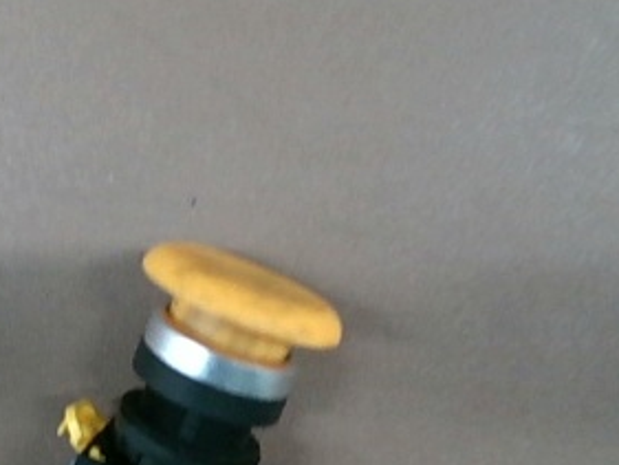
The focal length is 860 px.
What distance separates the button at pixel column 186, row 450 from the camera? 5.9 in.
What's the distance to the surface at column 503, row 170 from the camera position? 7.0 in.
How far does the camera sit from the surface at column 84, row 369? 7.0 in.
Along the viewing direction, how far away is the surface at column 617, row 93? 7.0 in.
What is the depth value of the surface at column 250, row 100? 7.0 in.
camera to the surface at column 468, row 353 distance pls 7.0 in.
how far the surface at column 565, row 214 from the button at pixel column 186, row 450 3.4 in.
